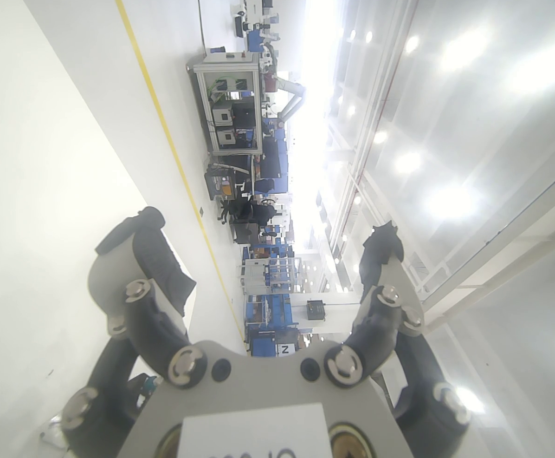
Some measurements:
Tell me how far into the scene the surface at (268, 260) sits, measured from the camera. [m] 6.23
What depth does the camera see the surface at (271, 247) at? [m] 6.24
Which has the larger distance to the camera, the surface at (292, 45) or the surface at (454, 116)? surface at (292, 45)
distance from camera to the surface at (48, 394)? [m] 0.31
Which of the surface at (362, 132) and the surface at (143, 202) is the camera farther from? surface at (362, 132)
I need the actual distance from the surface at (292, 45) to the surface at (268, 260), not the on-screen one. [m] 5.38
